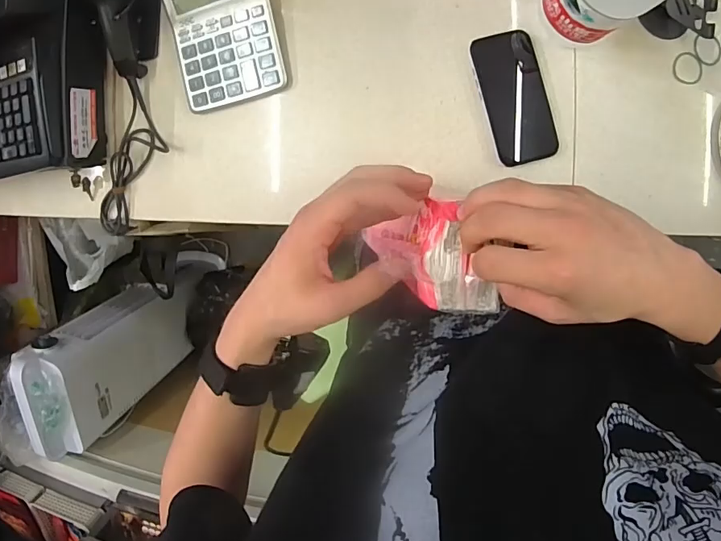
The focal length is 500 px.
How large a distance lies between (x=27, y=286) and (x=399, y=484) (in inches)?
46.02

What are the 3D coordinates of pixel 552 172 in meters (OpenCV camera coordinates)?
(0.226, -0.113, 0.549)

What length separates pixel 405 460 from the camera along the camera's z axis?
274 millimetres

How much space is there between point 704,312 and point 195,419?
366 mm

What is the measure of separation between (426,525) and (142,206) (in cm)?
56.8

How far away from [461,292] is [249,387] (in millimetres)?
169

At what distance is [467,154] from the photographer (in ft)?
1.81

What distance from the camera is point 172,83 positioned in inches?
22.97

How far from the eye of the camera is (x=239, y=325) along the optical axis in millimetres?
336

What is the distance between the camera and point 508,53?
513 millimetres

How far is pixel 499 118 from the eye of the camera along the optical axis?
0.54 meters

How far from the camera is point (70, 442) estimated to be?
0.83m

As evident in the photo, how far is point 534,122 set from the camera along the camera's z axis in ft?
1.74

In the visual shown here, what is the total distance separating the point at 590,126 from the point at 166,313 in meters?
1.09

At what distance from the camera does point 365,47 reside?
53.7 cm

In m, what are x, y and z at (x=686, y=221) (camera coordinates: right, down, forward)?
(0.419, -0.053, 0.538)

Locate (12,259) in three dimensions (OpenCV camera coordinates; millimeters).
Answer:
(-872, 0, 1026)
